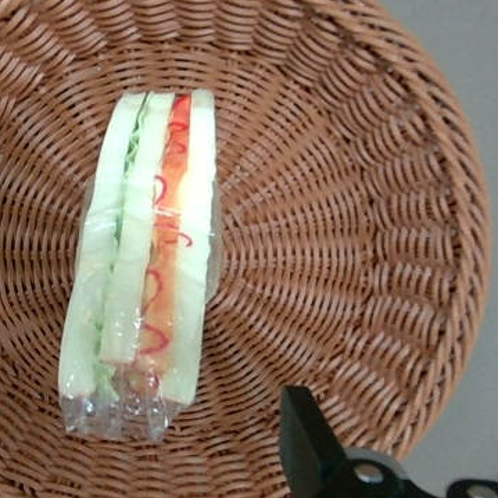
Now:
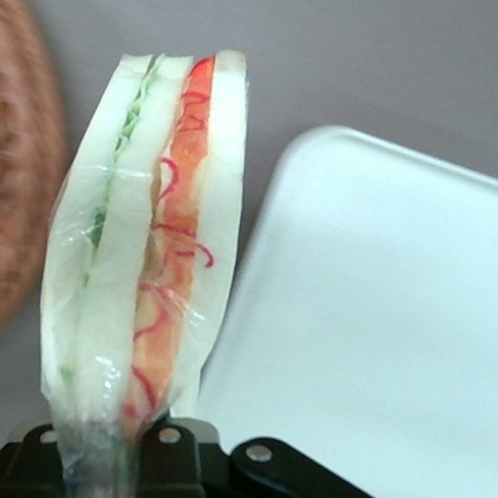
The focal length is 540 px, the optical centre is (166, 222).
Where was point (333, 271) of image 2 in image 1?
out of view
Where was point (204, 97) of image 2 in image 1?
moved
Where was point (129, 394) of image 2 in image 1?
moved
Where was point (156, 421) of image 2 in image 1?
on the gripper
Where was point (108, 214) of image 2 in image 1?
moved
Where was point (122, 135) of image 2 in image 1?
moved
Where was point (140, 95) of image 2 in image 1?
moved
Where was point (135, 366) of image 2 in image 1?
moved
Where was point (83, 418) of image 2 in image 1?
moved
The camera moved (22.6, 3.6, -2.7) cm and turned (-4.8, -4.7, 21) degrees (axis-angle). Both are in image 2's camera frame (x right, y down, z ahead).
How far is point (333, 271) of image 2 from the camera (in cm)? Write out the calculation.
In image 1: out of view, so can't triangulate
Depth by eye ~ 34.3 cm
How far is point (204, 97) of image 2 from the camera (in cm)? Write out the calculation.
In image 1: it moved, so can't triangulate
Depth by eye ~ 17.3 cm
